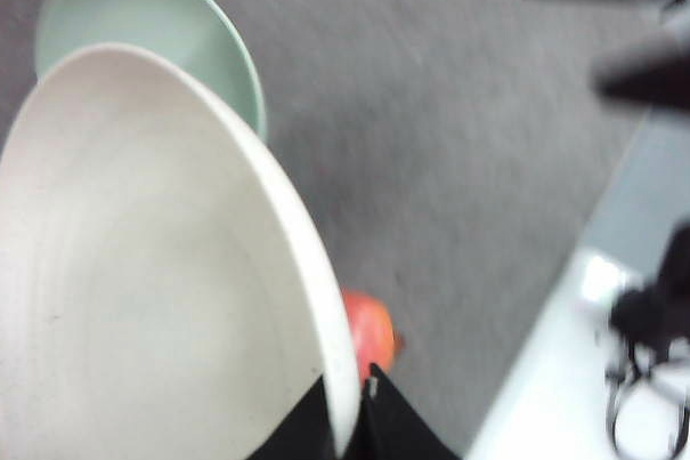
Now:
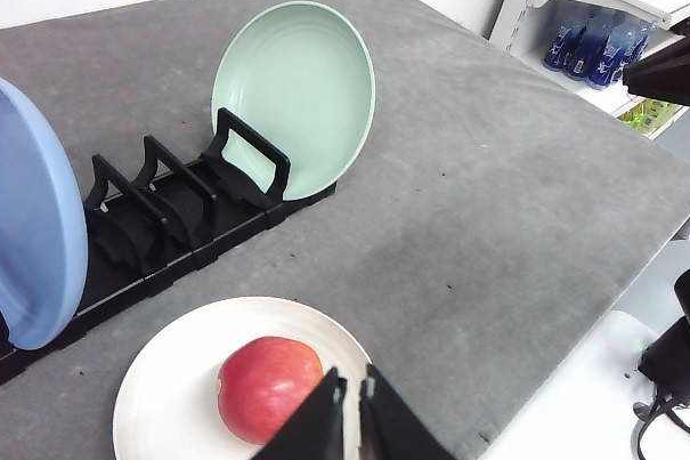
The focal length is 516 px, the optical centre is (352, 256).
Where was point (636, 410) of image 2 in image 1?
[609, 375]
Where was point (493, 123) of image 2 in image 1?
[421, 8]
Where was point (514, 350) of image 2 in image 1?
[478, 344]
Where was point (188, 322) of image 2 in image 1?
hidden
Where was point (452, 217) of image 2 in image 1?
[389, 176]
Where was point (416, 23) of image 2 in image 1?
out of view
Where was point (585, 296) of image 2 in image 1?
[548, 246]
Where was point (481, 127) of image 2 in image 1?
[407, 18]
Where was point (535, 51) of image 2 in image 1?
out of view
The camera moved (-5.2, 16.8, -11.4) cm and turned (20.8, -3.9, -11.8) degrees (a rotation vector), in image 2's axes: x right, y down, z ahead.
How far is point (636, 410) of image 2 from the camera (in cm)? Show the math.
Match in image 1: (609, 375)
Lens distortion: small
With the camera's turn undone = (609, 375) rotated by (-20.8, 3.9, 11.8) degrees = (652, 683)
Parallax in y = 683 - 410 = 273 px
Pixels from centre = 683 - 256 = 427 px
Depth = (focal length * move down - pixels from centre * move ahead) / parallax = (516 * 16.8 - 427 * (-11.4)) / 273 = (8668.8 - (-4867.8)) / 273 = 13536.6 / 273 = 49.6 cm
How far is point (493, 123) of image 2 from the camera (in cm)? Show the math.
Match in image 1: (421, 8)
Lens distortion: small
With the camera's turn undone = (421, 8) rotated by (-20.8, 3.9, 11.8) degrees = (476, 230)
Parallax in y = 230 - 123 = 107 px
Pixels from centre = 230 - 256 = -26 px
Depth = (focal length * move down - pixels from centre * move ahead) / parallax = (516 * 16.8 - (-26) * (-11.4)) / 107 = (8668.8 - 296.4) / 107 = 8372.4 / 107 = 78.2 cm
